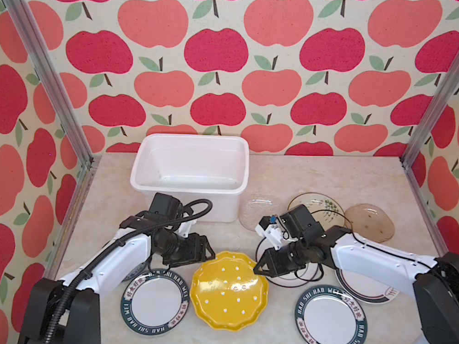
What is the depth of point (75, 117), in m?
1.13
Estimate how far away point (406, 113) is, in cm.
111.8
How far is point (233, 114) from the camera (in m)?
1.14
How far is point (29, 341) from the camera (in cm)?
45.2
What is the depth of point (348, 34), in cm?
93.8
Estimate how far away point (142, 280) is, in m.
0.92
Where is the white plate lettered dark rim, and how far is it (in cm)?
(330, 318), 86.0 cm
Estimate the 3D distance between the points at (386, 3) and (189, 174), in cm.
76.2
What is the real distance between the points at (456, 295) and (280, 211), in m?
0.60
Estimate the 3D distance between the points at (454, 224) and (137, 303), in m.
0.94
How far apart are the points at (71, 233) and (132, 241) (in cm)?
55.4
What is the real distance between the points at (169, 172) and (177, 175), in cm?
3.3
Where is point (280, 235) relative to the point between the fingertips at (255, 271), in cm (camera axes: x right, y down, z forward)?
5.7, -10.1, -4.9
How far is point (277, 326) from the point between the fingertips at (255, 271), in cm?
14.8
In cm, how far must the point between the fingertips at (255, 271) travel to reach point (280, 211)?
26.6
